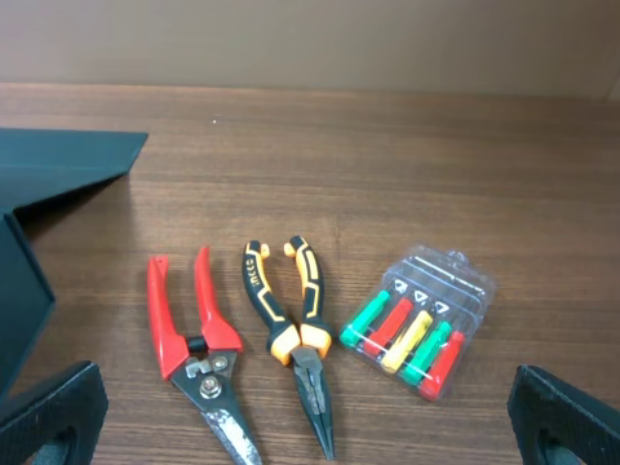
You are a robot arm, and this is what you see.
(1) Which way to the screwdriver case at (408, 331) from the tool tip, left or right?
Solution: right
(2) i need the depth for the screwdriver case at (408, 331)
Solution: 0.28 m
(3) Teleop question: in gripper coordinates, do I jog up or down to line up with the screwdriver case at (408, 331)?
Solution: down
